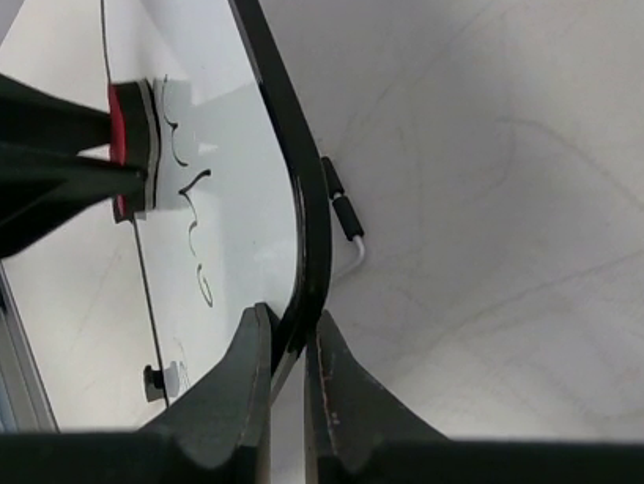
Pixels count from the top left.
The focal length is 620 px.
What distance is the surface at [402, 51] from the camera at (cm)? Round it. about 36 centimetres
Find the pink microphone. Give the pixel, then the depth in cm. no pink microphone in view
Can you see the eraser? yes
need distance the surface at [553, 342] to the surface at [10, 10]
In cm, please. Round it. about 85 centimetres
